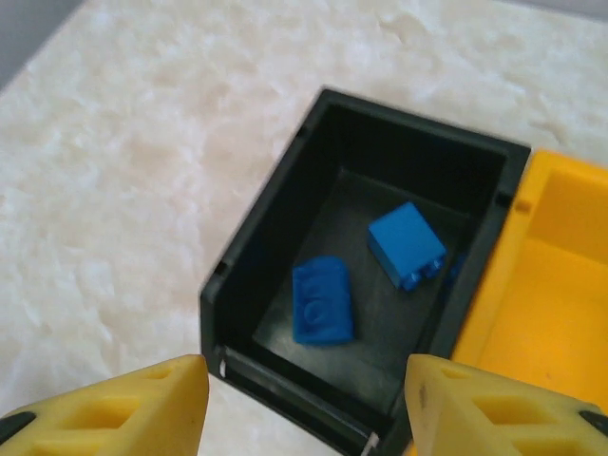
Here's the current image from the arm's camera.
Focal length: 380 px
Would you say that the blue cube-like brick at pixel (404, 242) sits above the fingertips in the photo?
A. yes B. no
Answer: A. yes
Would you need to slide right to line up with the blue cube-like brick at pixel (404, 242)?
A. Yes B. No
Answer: A. Yes
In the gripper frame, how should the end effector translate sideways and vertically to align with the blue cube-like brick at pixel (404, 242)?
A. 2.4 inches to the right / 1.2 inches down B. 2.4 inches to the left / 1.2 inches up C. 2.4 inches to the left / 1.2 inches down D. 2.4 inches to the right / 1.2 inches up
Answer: A. 2.4 inches to the right / 1.2 inches down
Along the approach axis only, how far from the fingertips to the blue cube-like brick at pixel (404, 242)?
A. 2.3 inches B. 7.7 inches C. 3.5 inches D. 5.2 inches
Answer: D. 5.2 inches
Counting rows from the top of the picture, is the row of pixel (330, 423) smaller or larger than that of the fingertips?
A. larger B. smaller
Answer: A. larger
